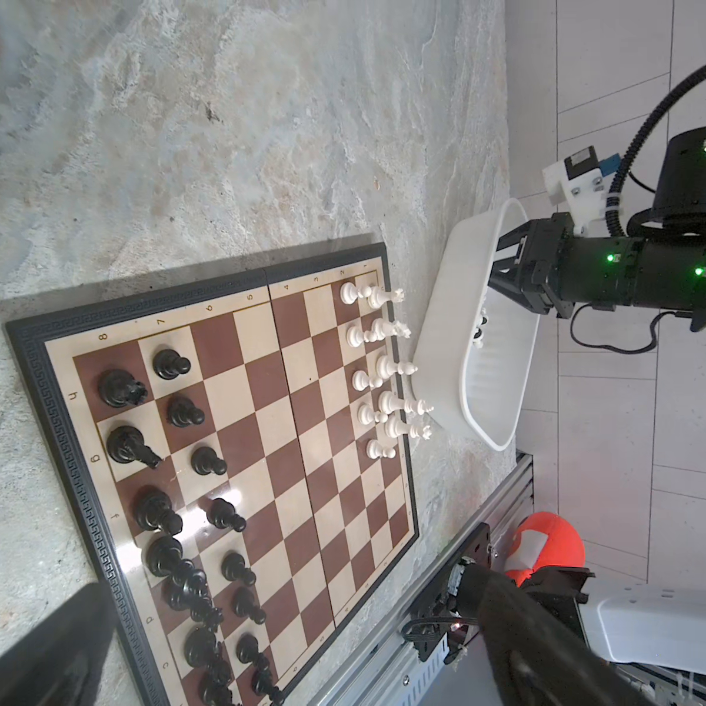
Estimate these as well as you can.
Operator: Determine whether the black pawn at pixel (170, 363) must move left or right to become horizontally centred in the image.
(a) left
(b) right
Robot: b
Operator: If the robot picked up the white plastic chessmen at pixel (386, 366) and carried it to the black pawn, would that object end up farther from the camera or closer to it than where it started?
(a) farther
(b) closer
Robot: b
Operator: Which direction, right or left, would a robot push the white plastic chessmen at pixel (386, 366) to get it to the black plastic chessmen at pixel (123, 390)?
(a) left
(b) right
Robot: a
Operator: hey, quick one: if someone slid the white plastic chessmen at pixel (386, 366) over to the black plastic chessmen at pixel (123, 390), would it be getting closer to the camera or farther from it?
(a) closer
(b) farther
Robot: a
